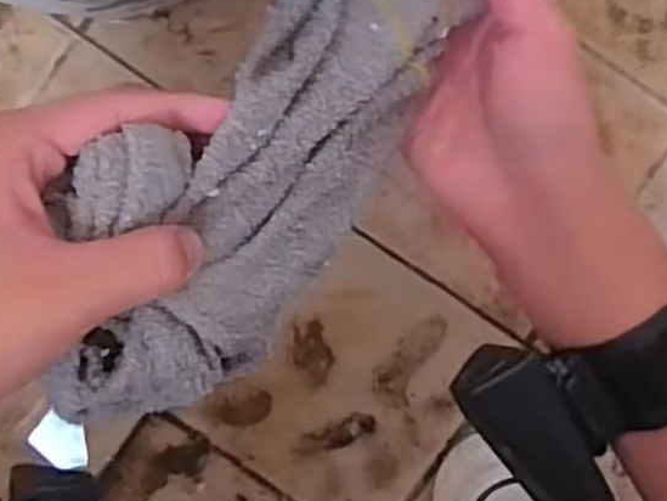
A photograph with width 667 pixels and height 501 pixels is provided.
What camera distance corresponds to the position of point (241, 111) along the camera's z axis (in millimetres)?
277

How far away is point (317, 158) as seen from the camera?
311mm

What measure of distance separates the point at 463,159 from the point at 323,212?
7.3 centimetres

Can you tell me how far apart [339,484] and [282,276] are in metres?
0.24

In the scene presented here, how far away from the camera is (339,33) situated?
1.041 feet

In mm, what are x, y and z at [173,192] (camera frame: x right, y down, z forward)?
(-51, -18, 265)

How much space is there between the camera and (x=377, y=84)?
31.8cm

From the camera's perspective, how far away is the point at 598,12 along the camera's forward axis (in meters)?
0.47

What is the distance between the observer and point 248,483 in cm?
50.4

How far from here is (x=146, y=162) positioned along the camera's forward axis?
0.842 ft

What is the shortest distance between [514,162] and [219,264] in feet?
0.41

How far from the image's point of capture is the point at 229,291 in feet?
0.94

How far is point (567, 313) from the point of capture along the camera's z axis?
0.34 metres

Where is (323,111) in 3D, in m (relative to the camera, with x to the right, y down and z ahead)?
(-0.005, -0.050, 0.304)

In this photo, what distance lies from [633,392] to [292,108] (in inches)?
6.45

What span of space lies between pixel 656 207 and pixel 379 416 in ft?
0.62

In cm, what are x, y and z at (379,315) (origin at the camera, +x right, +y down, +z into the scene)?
(2.3, 3.5, 49.3)
